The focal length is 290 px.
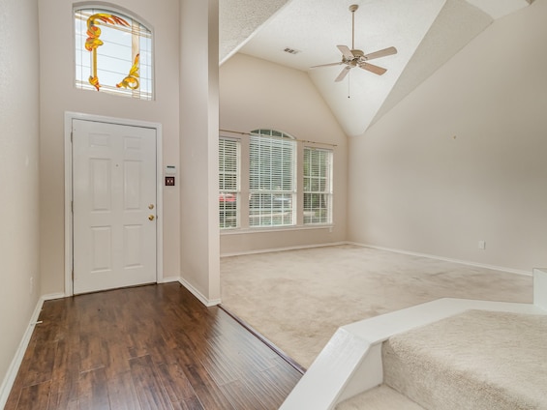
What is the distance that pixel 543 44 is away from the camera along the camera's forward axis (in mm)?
4247

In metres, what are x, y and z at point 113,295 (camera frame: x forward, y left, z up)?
(3.44, 1.89, -1.07)

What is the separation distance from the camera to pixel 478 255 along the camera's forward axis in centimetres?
502

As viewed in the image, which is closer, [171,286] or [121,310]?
[121,310]

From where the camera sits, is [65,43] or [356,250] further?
[356,250]

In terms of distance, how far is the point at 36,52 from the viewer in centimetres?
302

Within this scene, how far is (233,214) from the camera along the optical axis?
591cm

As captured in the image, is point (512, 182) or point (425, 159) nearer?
point (512, 182)

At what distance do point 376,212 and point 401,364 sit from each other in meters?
5.81

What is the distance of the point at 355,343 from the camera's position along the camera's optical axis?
1.35m

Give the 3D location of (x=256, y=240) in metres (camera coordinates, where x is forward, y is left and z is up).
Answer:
(6.14, 0.37, -0.74)

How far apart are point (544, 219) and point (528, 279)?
904mm

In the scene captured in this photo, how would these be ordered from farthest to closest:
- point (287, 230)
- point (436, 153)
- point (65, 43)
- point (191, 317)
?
1. point (287, 230)
2. point (436, 153)
3. point (65, 43)
4. point (191, 317)

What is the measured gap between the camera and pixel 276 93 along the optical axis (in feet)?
20.7

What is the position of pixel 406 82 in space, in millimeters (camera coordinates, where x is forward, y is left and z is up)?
(5589, -2510, 2320)

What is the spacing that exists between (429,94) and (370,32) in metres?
1.77

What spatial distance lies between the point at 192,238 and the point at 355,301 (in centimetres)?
207

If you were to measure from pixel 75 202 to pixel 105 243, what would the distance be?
59 centimetres

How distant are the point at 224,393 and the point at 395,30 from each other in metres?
5.31

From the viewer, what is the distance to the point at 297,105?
261 inches

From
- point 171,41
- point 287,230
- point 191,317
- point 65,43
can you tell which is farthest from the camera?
point 287,230

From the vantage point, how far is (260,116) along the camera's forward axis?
241 inches

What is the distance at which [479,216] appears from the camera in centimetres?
498
